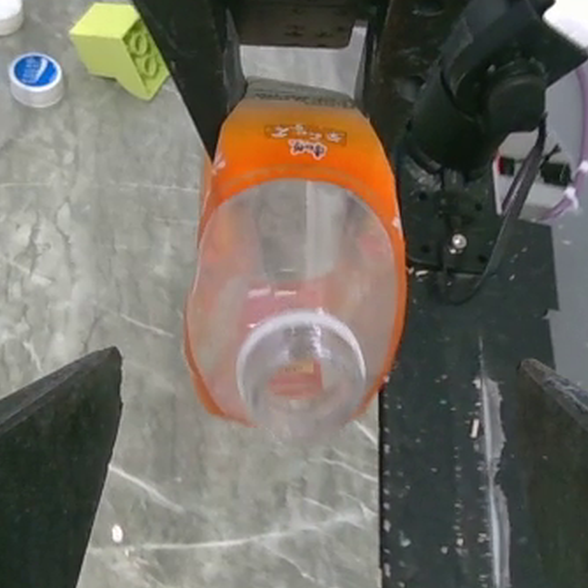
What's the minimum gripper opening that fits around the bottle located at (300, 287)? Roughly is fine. 0.06 m
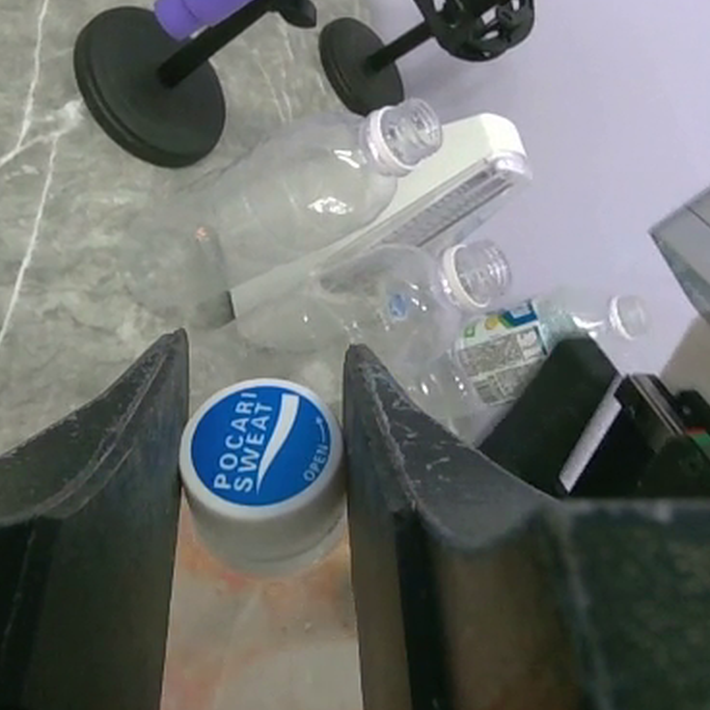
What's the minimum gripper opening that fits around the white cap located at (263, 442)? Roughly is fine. 0.03 m
